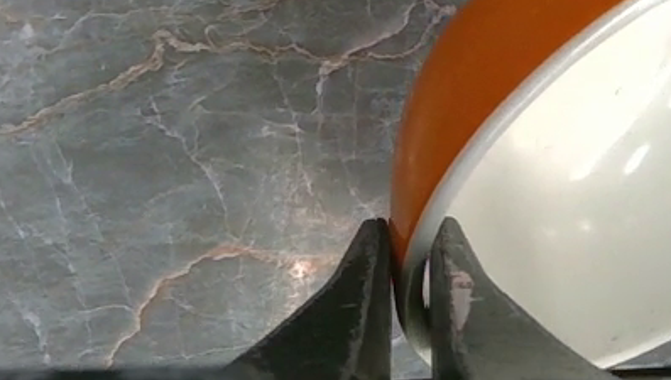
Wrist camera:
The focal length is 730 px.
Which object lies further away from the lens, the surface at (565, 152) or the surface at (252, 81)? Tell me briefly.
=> Looks like the surface at (252, 81).
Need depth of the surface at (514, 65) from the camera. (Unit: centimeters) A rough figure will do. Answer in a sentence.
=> Its depth is about 11cm.
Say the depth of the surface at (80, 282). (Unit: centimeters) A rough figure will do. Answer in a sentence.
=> I'd estimate 23cm.
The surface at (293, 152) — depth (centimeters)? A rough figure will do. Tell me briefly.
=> Roughly 23cm.
